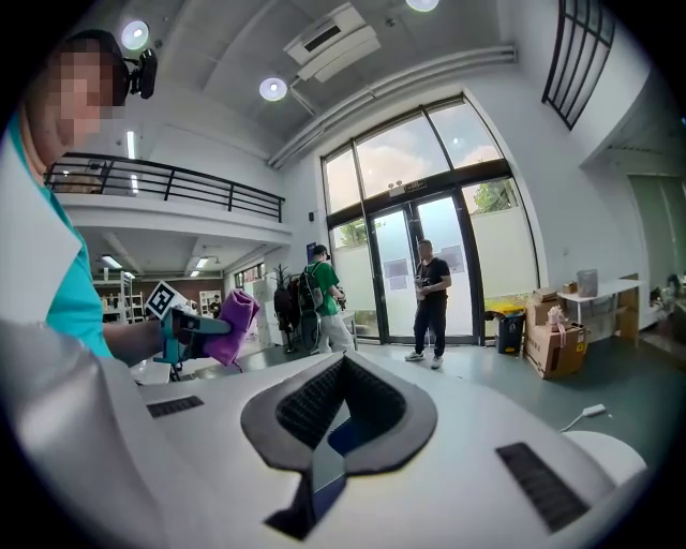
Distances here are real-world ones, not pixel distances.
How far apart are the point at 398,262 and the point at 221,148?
15.405 feet

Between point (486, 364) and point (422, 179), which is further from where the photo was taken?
point (422, 179)

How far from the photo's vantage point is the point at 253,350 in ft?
11.251

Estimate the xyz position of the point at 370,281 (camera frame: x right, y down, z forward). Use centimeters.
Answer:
(48.7, 14.6, 302.2)

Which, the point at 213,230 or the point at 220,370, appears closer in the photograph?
the point at 220,370

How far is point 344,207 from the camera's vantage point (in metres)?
3.342

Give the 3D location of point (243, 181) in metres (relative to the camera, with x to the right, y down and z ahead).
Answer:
(-2.379, -2.179, 3.193)

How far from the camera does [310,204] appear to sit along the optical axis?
3491 millimetres

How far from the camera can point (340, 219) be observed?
333.9 centimetres

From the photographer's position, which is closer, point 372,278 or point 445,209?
point 445,209

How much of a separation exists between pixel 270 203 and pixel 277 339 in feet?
11.074

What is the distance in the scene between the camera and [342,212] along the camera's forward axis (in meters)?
3.291

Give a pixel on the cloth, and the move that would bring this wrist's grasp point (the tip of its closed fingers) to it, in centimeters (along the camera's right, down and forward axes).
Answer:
[233, 324], offset (-21.9, 5.0, 17.9)

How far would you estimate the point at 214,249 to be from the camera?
3.877 metres

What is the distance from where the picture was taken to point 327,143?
127.79 inches

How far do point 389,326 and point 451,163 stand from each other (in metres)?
3.016

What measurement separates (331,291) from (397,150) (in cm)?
296.2

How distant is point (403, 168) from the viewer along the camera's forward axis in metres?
2.605
